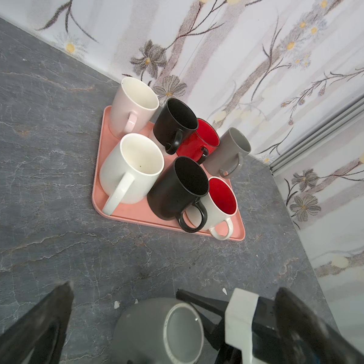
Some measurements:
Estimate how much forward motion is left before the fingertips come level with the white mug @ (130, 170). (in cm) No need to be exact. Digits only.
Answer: 22
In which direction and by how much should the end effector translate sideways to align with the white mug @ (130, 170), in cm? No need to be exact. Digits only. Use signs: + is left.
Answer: 6
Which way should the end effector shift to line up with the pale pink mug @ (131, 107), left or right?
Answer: left
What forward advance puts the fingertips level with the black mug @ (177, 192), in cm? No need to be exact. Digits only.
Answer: 24
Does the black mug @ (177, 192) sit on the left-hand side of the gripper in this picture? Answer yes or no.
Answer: No.
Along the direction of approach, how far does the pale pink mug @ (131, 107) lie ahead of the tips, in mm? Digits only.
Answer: 326
